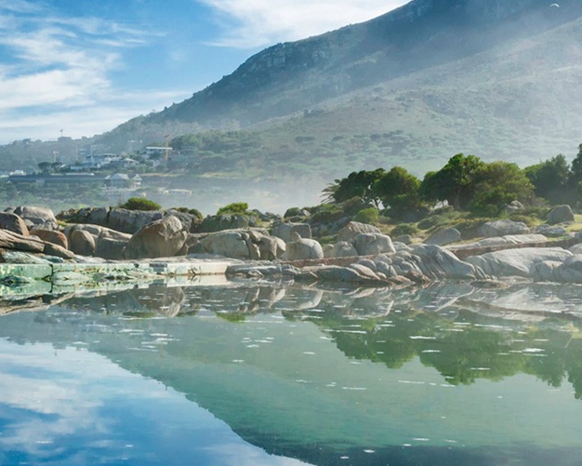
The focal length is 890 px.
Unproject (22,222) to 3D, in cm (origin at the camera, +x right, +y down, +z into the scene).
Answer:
(-1216, -45, 4036)

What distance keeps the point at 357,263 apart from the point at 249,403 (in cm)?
2485

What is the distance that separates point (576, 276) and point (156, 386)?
25.3m

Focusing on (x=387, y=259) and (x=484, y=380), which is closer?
(x=484, y=380)

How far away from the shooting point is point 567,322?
68.4 ft

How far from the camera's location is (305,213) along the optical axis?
7642cm

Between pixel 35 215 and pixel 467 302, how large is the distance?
28.3 meters

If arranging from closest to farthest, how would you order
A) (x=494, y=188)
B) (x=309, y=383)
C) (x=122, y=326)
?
(x=309, y=383) < (x=122, y=326) < (x=494, y=188)

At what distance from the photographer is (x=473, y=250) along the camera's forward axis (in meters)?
40.7

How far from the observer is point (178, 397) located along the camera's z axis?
10878mm

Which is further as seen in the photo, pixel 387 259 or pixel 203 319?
pixel 387 259

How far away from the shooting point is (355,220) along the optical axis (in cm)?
6350

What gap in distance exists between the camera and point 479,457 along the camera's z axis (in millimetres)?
8412

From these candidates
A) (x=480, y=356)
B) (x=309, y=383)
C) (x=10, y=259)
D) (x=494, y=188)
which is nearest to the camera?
(x=309, y=383)

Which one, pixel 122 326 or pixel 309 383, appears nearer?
pixel 309 383

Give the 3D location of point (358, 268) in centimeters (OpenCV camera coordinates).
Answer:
(260, 138, 3455)

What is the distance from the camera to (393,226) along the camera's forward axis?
203 feet

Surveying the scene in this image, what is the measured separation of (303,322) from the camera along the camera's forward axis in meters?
20.4

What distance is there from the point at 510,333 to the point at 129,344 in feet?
26.5

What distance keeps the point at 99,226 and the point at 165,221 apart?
6.25 meters

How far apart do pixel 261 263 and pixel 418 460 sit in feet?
105

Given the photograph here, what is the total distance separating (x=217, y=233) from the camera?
4578 centimetres

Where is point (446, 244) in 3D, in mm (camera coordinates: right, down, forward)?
(8315, 616, 47880)
